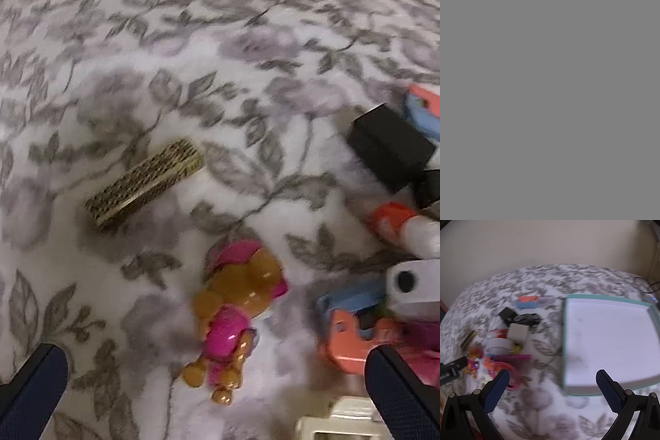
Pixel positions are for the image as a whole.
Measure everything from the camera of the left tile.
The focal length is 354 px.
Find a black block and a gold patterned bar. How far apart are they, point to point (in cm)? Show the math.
Black block: pixel (390, 147), depth ≈ 19.9 cm
Gold patterned bar: pixel (143, 185), depth ≈ 21.5 cm
Offset in the image plane ≈ 15.8 cm
Depth offset = 21.5 − 19.9 = 1.6 cm
Straight-line distance = √(offset in the image plane² + depth offset²) = √(15.8² + 1.6²) = 15.9 cm
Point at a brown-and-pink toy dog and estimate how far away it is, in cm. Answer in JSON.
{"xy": [235, 311], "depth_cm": 16.3}
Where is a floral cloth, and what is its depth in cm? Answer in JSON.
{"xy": [100, 42], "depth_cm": 29.6}
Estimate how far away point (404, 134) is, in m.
0.203
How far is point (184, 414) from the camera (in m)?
0.178
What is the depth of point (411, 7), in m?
0.304
